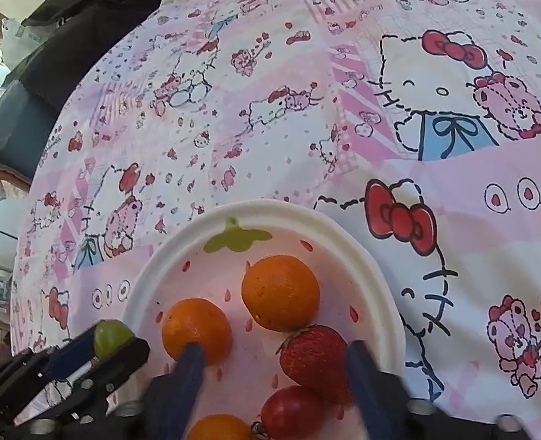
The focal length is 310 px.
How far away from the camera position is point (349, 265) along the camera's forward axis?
0.525ft

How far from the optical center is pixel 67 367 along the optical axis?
148 millimetres

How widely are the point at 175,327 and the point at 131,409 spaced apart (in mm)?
105

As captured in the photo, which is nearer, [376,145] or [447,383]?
[447,383]

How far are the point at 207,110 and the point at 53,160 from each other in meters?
0.259

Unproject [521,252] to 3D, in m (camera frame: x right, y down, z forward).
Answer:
(0.123, 0.010, 0.116)

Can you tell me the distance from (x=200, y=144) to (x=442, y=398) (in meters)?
0.267

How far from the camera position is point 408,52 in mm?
205

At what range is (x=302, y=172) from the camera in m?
0.201

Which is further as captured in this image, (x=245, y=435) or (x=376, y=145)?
(x=376, y=145)

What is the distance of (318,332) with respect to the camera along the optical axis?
5.81 inches

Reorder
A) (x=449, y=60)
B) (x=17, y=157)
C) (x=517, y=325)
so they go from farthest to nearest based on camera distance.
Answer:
1. (x=17, y=157)
2. (x=449, y=60)
3. (x=517, y=325)

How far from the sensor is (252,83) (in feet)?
0.945

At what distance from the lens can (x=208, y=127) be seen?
0.935 feet

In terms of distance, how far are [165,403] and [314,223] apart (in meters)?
0.126

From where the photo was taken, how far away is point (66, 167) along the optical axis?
0.366 metres

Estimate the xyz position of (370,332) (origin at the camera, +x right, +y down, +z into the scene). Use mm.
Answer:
(50, 55, 143)

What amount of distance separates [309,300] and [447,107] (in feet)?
0.490

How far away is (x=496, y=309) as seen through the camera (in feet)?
0.383

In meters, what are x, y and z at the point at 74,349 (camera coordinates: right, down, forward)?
(-0.124, 0.075, 0.155)

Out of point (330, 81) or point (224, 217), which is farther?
point (330, 81)

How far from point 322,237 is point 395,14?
231 millimetres

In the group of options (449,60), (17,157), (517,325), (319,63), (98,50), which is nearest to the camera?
(517,325)
